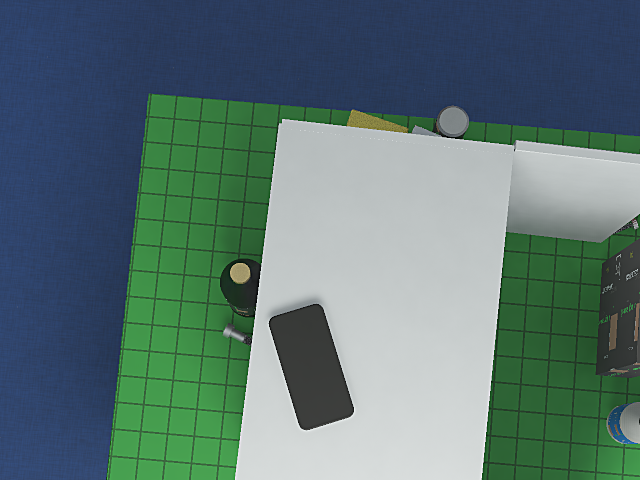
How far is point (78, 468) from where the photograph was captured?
3020 millimetres

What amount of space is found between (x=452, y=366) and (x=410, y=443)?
11.0 cm

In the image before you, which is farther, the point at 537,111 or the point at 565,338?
the point at 537,111

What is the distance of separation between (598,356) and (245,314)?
1.962ft

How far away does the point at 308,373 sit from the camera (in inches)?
68.98

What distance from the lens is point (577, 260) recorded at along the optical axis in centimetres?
240.5

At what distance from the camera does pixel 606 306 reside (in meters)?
2.33

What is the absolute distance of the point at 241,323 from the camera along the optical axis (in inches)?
93.94

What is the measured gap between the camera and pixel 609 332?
2.29m

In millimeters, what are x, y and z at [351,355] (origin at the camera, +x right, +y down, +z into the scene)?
(40, 145, 1764)

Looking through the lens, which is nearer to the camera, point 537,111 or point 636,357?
point 636,357

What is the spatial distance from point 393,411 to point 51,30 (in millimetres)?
1721

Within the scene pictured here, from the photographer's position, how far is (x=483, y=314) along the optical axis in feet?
5.82

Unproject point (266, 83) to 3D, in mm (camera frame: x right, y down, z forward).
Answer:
(-120, -352, 3151)

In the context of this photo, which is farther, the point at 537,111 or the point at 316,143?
the point at 537,111

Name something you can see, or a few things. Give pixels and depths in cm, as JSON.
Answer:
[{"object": "phone", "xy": [311, 367], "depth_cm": 175.3}, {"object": "can", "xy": [451, 123], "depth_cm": 230.3}]

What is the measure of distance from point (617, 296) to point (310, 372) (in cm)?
70.2

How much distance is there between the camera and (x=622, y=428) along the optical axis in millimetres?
2246
